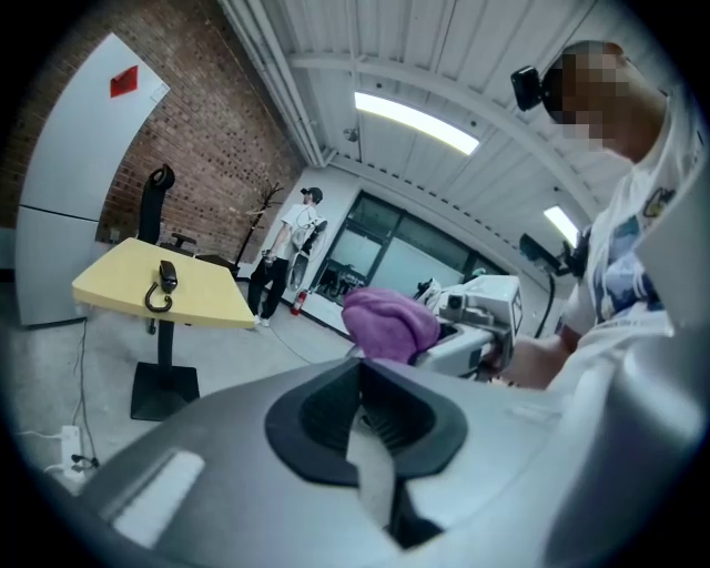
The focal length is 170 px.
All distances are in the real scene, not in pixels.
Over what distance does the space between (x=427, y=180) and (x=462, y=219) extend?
90.4 centimetres

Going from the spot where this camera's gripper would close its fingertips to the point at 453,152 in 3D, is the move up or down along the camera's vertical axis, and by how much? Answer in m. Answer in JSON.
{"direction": "up", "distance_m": 1.536}

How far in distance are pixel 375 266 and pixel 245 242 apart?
214.9 centimetres

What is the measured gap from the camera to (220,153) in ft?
4.10

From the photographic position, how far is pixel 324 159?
2.53 m

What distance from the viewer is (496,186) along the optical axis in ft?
5.30

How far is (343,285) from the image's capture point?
3.02 metres

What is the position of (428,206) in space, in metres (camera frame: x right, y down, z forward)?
(1.192, -1.182, 2.541)

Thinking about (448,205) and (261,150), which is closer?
(261,150)

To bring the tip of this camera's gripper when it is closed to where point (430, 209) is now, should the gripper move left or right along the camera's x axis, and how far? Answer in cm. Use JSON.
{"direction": "right", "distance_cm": 122.5}

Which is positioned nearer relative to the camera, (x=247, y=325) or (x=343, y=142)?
(x=247, y=325)

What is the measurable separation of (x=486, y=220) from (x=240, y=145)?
144.66 inches

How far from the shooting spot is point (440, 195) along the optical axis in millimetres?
2445

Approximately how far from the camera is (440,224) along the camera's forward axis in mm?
2800

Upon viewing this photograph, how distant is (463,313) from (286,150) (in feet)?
10.01

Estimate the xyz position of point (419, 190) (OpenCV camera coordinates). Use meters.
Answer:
(1.059, -1.478, 2.540)

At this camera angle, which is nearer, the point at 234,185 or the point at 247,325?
the point at 247,325

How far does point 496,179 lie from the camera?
1.51m

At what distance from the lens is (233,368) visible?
1.03 m

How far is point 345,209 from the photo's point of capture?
2.76m

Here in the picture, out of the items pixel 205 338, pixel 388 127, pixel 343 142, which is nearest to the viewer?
pixel 205 338

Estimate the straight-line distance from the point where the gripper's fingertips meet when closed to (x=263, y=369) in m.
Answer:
1.54

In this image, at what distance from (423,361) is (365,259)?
2.94 m

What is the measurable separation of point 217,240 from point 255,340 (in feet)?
4.85

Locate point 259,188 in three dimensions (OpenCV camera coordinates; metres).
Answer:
(-1.428, -1.318, 2.082)

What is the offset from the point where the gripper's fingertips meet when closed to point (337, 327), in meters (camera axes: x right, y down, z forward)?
(-0.335, 0.807, 2.707)

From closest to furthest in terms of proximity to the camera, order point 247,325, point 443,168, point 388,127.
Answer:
point 247,325 < point 388,127 < point 443,168
